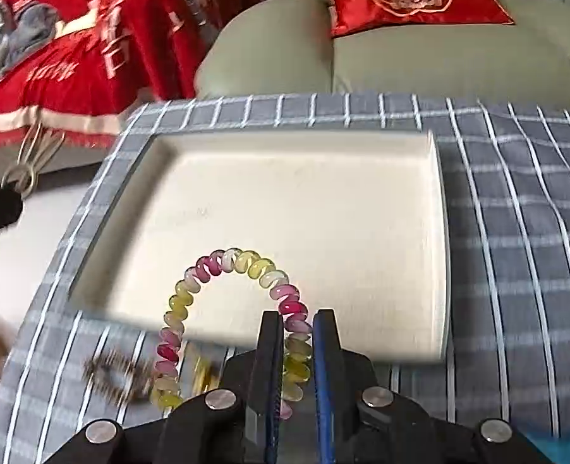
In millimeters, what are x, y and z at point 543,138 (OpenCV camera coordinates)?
(280, -100, 348)

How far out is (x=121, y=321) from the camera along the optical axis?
303 mm

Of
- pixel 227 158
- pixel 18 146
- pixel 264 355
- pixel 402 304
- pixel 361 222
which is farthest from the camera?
pixel 18 146

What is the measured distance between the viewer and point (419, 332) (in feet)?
0.85

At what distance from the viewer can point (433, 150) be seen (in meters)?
0.32

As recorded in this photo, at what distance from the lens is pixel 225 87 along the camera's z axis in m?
0.63

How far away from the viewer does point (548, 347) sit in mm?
229

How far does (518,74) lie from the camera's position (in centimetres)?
56.5

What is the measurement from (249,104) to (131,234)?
0.700ft

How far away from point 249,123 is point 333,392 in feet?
1.30

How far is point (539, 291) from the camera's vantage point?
0.26m

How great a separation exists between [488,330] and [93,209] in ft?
1.29

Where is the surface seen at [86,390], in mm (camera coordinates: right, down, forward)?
(-163, 130, 272)

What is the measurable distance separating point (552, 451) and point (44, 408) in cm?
39.6

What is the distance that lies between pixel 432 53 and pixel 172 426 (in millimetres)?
735

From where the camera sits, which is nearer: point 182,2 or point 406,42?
point 406,42

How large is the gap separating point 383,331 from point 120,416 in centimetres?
20.8

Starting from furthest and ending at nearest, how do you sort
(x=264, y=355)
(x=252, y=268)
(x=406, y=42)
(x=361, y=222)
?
(x=406, y=42), (x=361, y=222), (x=252, y=268), (x=264, y=355)

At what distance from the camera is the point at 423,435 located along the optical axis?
0.203 ft

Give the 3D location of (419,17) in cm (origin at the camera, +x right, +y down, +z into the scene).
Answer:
(28.1, -45.1, 69.7)

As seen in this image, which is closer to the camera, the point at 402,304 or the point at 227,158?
the point at 402,304

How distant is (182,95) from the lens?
2.897 ft
